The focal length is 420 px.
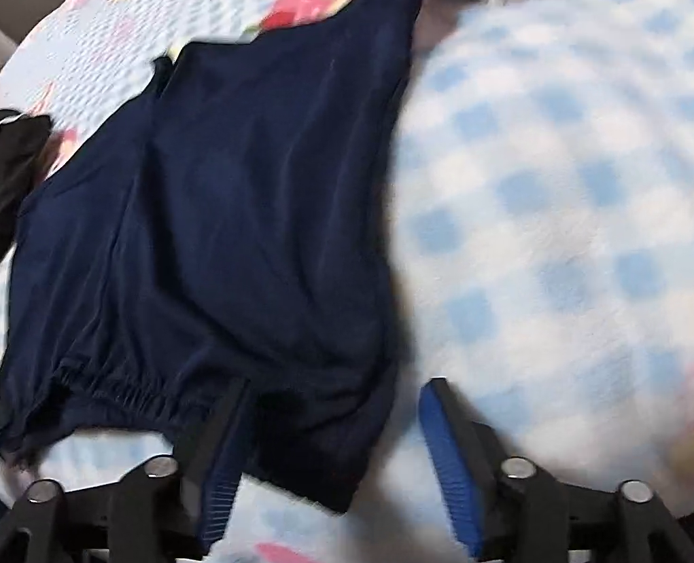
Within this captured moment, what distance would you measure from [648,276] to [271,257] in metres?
0.121

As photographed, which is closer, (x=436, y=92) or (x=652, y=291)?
(x=652, y=291)

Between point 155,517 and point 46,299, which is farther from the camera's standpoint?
point 46,299

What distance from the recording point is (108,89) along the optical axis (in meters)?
0.376

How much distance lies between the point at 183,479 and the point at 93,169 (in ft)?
0.899

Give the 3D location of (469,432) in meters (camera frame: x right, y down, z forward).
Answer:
(0.028, 0.035, 0.088)

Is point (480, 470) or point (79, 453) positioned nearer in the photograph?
point (480, 470)

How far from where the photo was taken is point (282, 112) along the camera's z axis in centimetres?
17.4

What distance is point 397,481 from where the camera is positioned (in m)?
0.112

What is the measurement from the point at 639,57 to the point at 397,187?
110mm

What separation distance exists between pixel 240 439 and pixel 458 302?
0.069m

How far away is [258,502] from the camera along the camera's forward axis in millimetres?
133

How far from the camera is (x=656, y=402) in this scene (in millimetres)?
85

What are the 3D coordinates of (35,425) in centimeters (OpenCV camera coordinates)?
(-18.6, 8.7, 18.8)

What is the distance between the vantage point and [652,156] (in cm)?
9.6

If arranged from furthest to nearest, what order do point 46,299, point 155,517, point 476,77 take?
point 46,299 → point 476,77 → point 155,517

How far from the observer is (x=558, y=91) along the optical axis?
11.5cm

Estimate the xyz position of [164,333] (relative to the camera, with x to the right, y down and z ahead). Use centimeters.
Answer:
(-7.6, 2.2, 16.1)

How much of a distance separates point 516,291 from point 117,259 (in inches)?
7.39

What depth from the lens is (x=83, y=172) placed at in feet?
0.875

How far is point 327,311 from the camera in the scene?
0.422 ft

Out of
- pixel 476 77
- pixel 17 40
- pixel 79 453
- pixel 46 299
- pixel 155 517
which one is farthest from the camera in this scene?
pixel 17 40

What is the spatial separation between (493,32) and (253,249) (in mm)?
133
